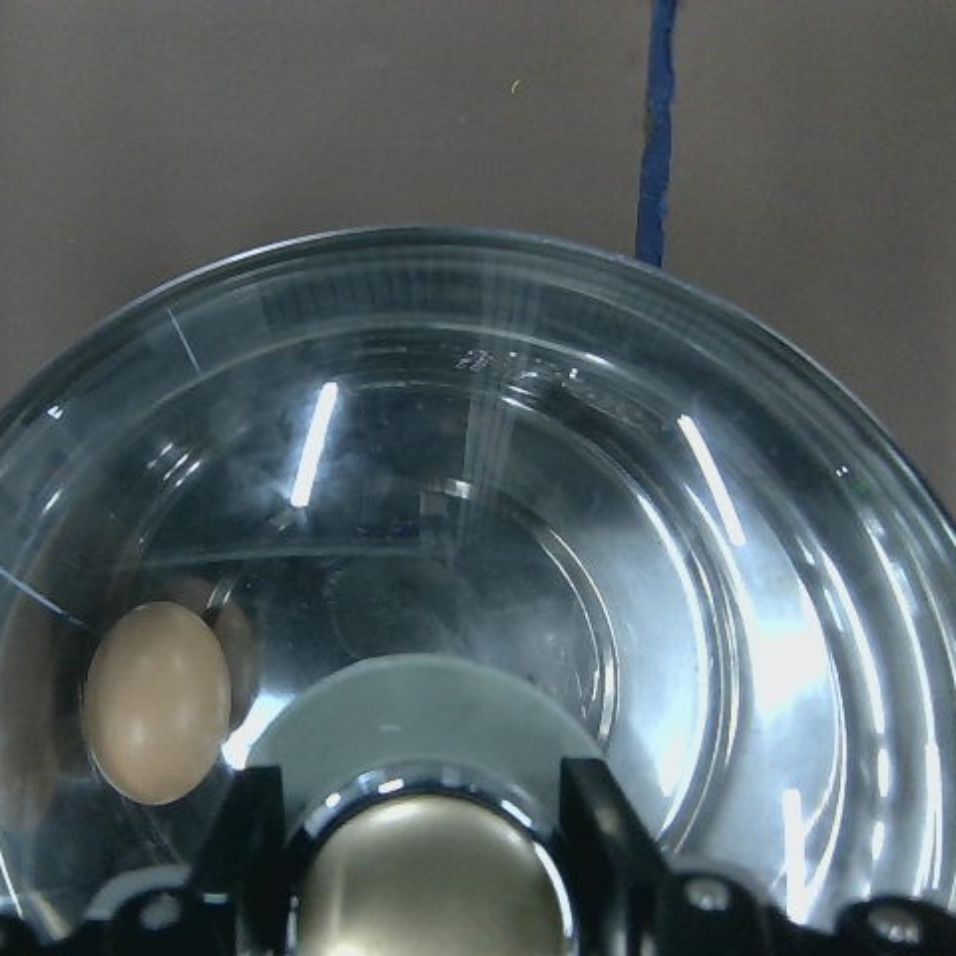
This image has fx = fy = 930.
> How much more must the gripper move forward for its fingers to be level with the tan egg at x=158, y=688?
10.0 centimetres
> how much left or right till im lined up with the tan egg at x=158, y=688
left: 6.5 centimetres
